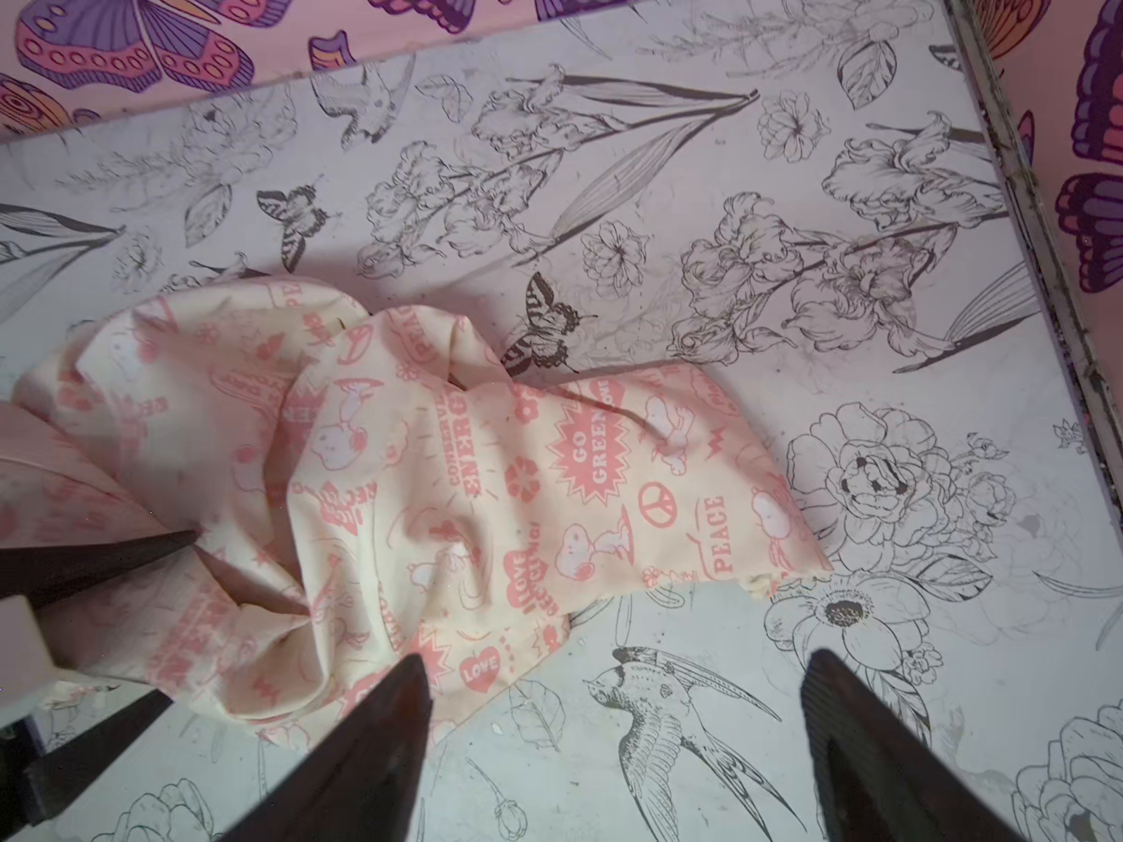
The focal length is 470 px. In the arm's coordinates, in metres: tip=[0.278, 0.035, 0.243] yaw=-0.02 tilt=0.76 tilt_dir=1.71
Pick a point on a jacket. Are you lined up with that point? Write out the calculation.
Jacket: at (462, 473)
Spot straight below the gripper: (668, 598)
Offset right in the picture: about -0.121 m
Offset up in the picture: about 0.070 m
Picture right, in the arm's axes = (cos(yaw), sin(yaw)) = (cos(-0.02), sin(-0.02)) = (1.000, -0.020)
Picture up, in the arm's axes = (-sin(yaw), cos(yaw)) = (0.020, 1.000)
Move = offset right * picture right + offset up * picture up = -0.121 * (1.000, -0.020) + 0.070 * (0.020, 1.000) = (-0.120, 0.072) m
Target = tip + move = (0.278, 0.035) + (-0.120, 0.072) = (0.158, 0.107) m
Distance to move = sqrt((-0.120)^2 + 0.072^2) = 0.140 m
Lined up (within 0.02 m)? 0.140 >= 0.02, so no
